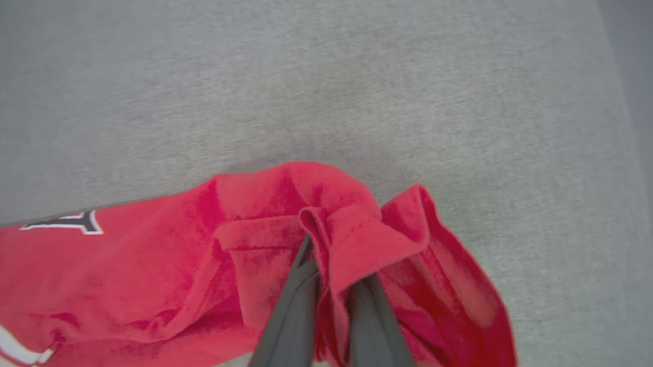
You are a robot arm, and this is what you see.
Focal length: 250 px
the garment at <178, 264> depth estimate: 150 mm.
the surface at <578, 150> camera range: 150 mm.
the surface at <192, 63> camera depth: 177 mm.
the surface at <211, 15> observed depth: 181 mm.
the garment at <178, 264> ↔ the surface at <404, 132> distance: 160 mm.
